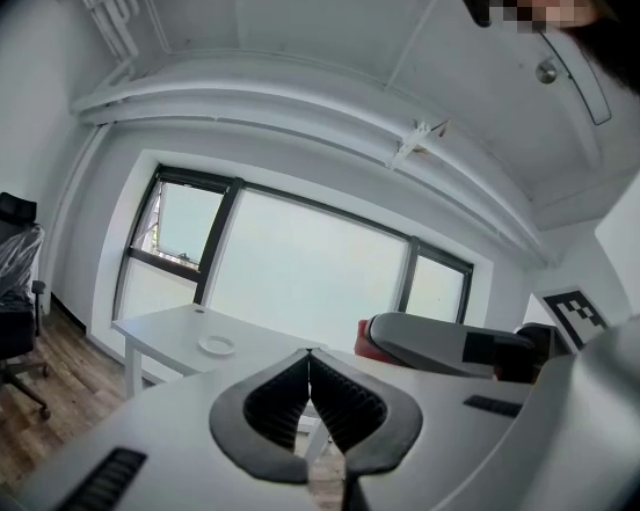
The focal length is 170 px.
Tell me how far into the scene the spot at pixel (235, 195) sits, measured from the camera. 51.0 in
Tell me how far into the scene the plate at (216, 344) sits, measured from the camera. 22.1 in
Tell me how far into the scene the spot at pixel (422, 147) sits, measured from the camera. 36.8 in
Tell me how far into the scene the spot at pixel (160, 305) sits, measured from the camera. 45.1 in
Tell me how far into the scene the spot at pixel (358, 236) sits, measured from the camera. 59.5 in
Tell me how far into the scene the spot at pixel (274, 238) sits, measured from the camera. 54.6 in
